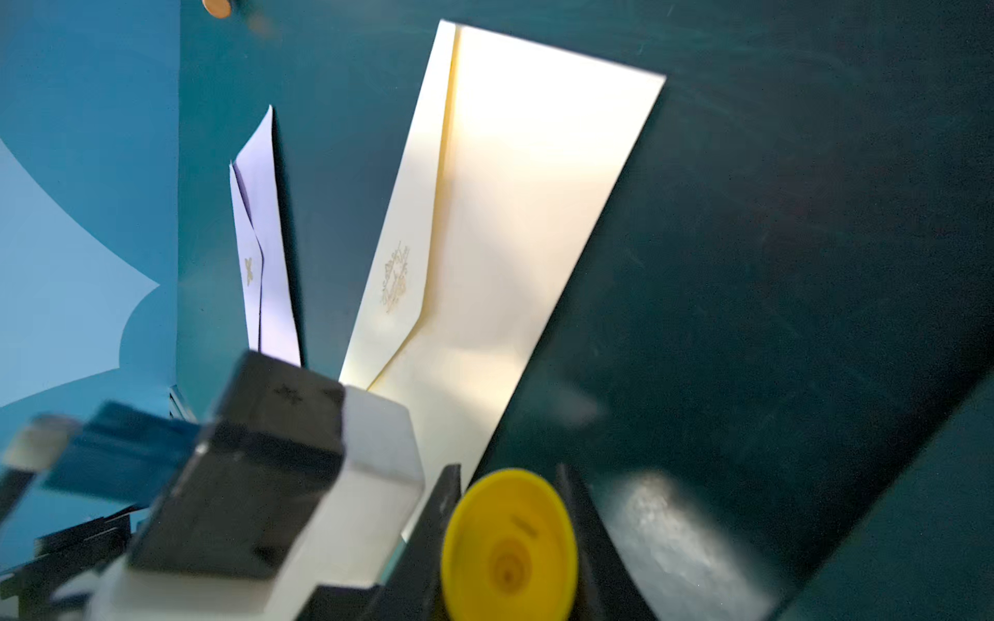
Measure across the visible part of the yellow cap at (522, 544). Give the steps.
Actual size ≈ 2.7 cm
Edges: (443, 544), (575, 544)
Size in pixels = 575 - 443 = 132 px
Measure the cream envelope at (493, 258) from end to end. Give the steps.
Actual size ≈ 18.7 cm
Edges: (429, 489), (552, 48)
Size in pixels = √((552 - 429)² + (489 - 48)²) = 458 px
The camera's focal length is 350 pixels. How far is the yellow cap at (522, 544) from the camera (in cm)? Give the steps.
Distance from the camera = focal length × actual size / size in pixels = 350 × 2.7 / 132 = 7.2 cm
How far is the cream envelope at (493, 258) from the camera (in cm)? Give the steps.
Distance from the camera = focal length × actual size / size in pixels = 350 × 18.7 / 458 = 14.3 cm
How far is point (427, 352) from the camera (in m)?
0.17
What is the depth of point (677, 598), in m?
0.10
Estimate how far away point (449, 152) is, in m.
0.16
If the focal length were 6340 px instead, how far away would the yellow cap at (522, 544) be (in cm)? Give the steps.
Distance from the camera = focal length × actual size / size in pixels = 6340 × 2.7 / 132 = 129.7 cm
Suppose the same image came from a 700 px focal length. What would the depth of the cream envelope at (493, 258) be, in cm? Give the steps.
Distance from the camera = focal length × actual size / size in pixels = 700 × 18.7 / 458 = 28.6 cm
